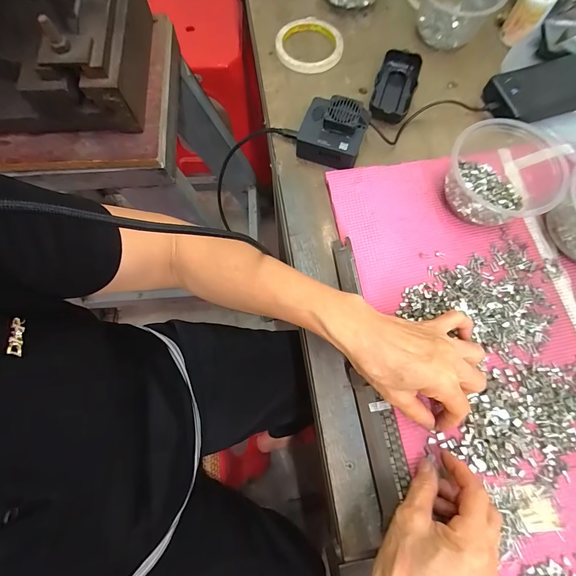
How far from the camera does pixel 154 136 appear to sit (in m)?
0.460

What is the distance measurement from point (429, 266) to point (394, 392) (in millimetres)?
159

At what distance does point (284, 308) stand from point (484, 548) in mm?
223

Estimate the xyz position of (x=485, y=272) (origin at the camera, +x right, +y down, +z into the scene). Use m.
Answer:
(0.220, -0.018, 0.348)

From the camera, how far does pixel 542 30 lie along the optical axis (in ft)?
1.481

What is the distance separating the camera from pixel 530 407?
30.4 centimetres

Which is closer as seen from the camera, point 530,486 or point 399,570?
point 399,570

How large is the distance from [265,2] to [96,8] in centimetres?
24.6

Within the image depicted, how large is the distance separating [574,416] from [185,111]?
92.4 centimetres

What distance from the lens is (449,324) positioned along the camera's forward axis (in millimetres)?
290

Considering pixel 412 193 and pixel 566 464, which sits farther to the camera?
pixel 412 193

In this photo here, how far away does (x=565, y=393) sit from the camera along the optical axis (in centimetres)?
30.8

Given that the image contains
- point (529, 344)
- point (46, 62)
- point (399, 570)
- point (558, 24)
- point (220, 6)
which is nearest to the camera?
point (399, 570)

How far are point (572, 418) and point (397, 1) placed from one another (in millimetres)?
588

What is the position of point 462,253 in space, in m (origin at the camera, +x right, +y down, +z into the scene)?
(0.199, -0.039, 0.356)

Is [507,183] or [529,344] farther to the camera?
[507,183]

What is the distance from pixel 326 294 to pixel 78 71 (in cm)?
40.9

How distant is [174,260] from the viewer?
296mm

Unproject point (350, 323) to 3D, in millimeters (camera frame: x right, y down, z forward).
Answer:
(53, 30, 267)

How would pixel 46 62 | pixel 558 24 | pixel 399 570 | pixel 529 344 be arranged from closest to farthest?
pixel 399 570, pixel 529 344, pixel 46 62, pixel 558 24

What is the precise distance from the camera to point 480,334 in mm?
323

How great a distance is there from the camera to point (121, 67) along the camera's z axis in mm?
387

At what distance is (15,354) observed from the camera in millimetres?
196
